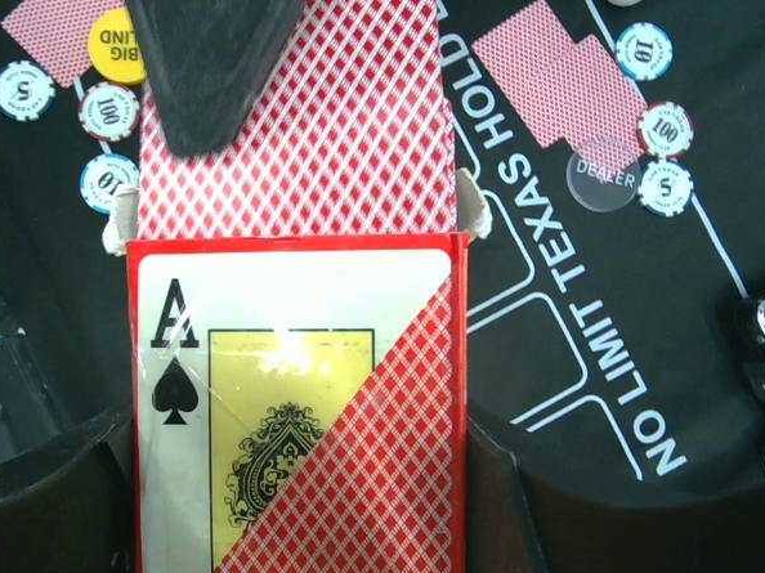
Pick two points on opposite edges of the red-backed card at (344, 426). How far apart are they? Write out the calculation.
True span: about 6.1 cm
Opposite edges: (137, 426), (464, 426)
Span in pixels = 464 - 137 = 327 px
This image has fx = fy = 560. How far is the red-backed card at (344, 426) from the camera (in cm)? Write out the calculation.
Distance from the camera = focal length * true span / span in pixels = 560 * 6.1 / 327 = 10.4 cm
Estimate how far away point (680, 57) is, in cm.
38.8
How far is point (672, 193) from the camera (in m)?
0.383
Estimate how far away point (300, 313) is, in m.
0.104
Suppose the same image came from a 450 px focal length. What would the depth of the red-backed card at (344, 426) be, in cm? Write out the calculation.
Distance from the camera = focal length * true span / span in pixels = 450 * 6.1 / 327 = 8.4 cm
